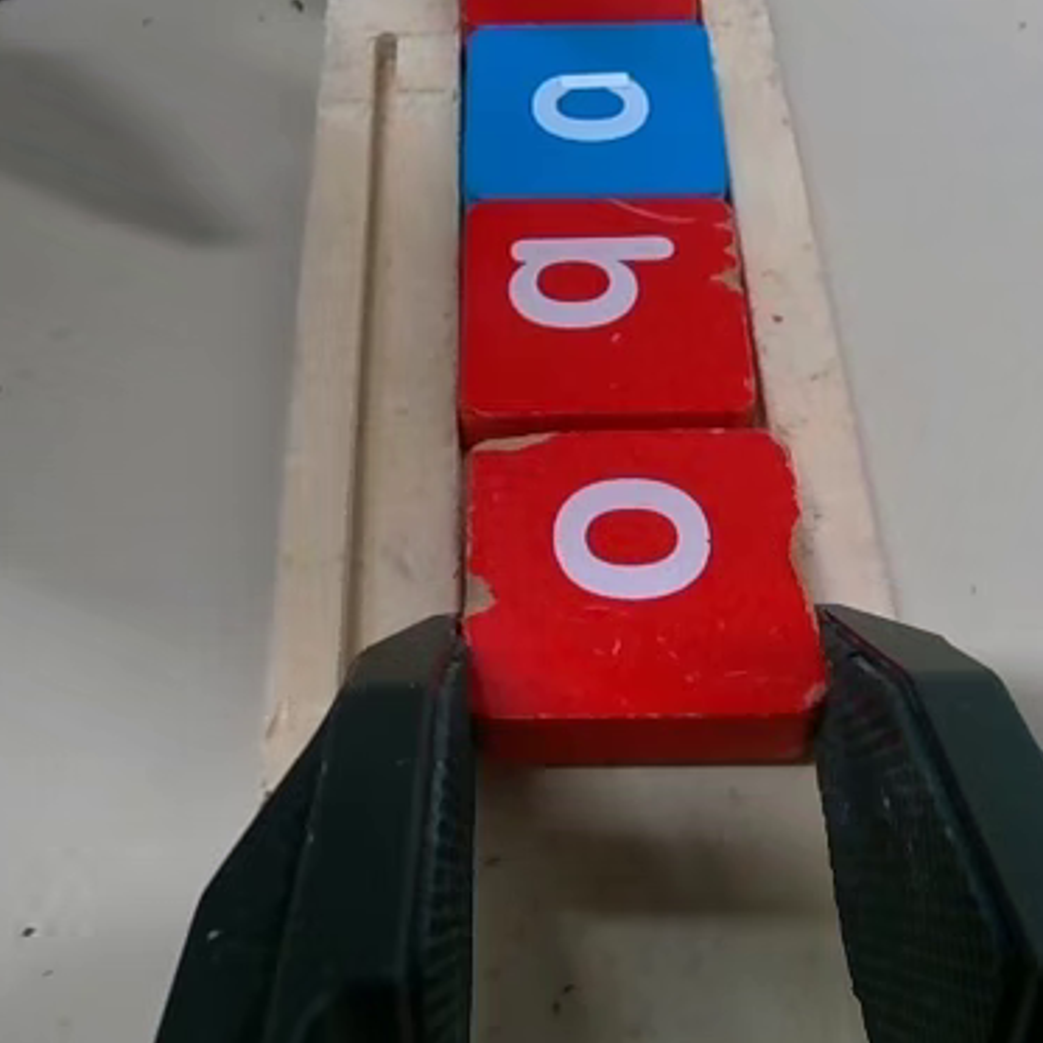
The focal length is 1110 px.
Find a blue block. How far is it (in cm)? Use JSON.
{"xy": [580, 113], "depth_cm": 13.4}
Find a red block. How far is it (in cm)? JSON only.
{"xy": [641, 630], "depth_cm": 9.3}
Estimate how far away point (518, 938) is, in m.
0.09
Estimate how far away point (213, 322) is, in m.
0.13
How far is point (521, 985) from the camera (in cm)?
9.1
